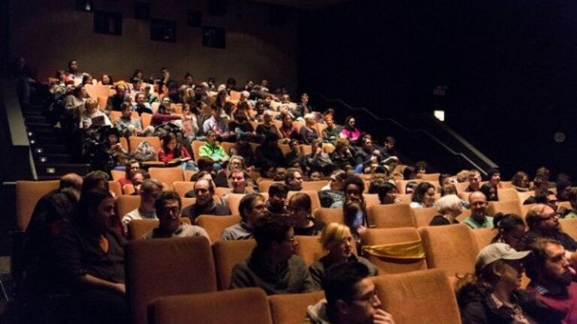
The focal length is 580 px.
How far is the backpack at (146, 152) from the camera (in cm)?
611.7
